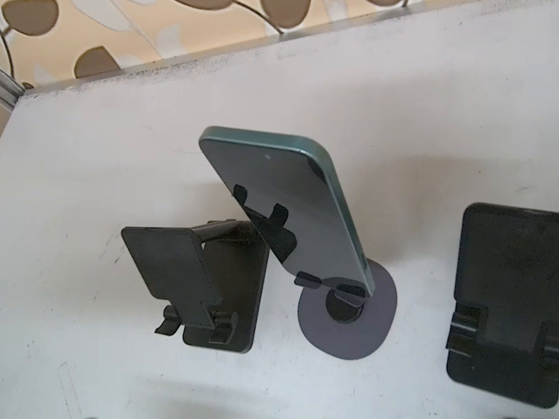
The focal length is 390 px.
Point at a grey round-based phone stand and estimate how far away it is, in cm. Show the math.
Location: (343, 333)
Endpoints: (304, 335), (396, 295)
Size in the image = √((396 - 304)² + (335 - 295)²) = 100 px
Real size ≈ 8.3 cm
Distance = focal length × real size / size in the image = 390 × 8.3 / 100 = 32.4 cm
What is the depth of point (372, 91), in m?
0.415
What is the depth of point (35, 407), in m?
0.399
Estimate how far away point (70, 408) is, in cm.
38.4
